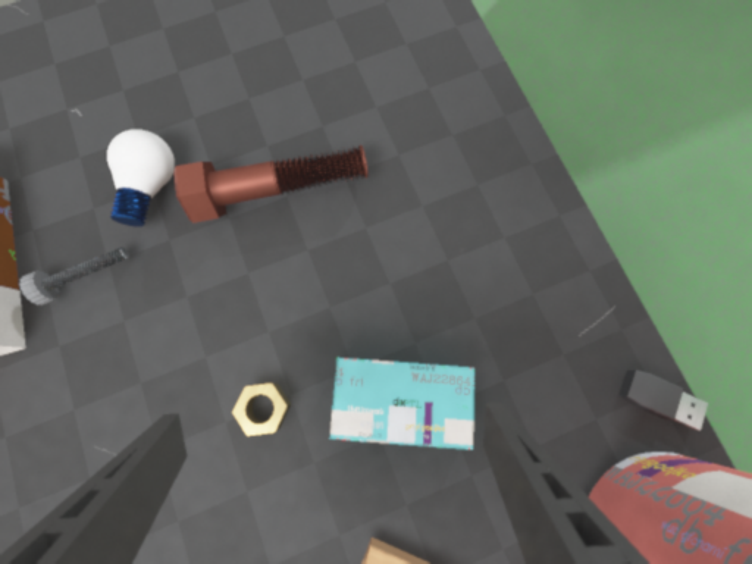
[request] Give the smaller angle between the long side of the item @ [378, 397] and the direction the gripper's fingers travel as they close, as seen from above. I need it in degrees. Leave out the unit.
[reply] 6
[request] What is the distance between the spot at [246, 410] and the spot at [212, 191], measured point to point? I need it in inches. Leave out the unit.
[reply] 3.8
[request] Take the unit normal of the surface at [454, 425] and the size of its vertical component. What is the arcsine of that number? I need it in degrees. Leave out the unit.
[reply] 90
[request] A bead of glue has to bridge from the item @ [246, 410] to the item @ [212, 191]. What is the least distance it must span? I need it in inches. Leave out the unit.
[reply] 3.0
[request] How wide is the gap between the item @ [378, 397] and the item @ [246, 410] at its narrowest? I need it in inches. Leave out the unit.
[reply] 0.8
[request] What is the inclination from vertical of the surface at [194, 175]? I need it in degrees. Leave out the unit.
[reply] 89
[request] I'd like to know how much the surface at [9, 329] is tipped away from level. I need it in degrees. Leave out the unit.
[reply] 90
